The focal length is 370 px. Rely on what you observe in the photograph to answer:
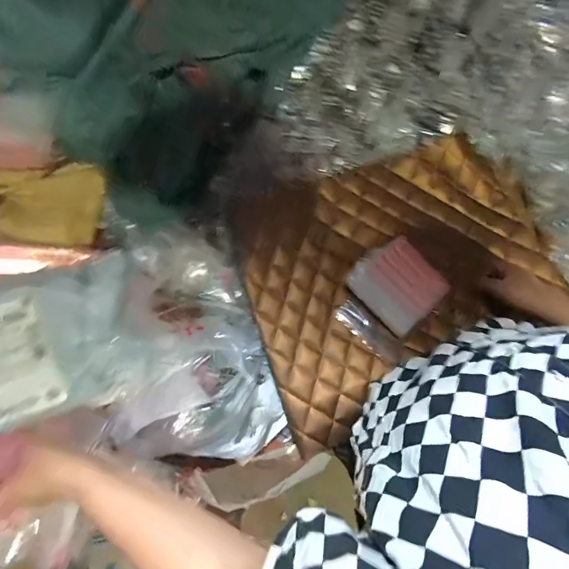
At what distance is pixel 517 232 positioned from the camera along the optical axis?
684 millimetres

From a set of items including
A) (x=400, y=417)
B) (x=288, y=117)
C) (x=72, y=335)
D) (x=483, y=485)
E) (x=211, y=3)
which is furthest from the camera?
(x=288, y=117)

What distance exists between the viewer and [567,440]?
220 millimetres

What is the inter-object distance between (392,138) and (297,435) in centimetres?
55.1

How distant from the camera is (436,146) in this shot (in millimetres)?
691

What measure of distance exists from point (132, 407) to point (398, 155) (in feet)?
2.04

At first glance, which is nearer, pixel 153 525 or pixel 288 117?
pixel 153 525

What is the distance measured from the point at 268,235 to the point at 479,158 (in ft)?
1.37

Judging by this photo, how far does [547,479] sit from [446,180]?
60.3cm

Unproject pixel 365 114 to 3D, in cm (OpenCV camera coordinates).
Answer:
(14.8, -30.9, 68.1)

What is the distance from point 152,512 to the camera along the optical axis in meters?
0.38

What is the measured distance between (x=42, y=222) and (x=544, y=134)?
83.3 centimetres

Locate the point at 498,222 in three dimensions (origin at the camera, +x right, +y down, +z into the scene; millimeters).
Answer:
(394, -113, 689)

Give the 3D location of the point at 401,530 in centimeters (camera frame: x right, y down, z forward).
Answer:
(7.0, 14.7, 22.4)

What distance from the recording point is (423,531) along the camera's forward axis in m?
0.21

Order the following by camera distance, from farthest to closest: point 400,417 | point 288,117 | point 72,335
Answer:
point 288,117 > point 72,335 > point 400,417

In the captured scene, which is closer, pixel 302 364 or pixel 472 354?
pixel 472 354

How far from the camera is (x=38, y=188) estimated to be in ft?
1.62

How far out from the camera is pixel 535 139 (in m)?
0.68

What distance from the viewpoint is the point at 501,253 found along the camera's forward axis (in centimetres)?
67.1

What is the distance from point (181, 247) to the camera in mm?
594

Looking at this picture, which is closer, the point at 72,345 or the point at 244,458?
the point at 72,345

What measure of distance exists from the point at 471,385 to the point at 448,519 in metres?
0.12
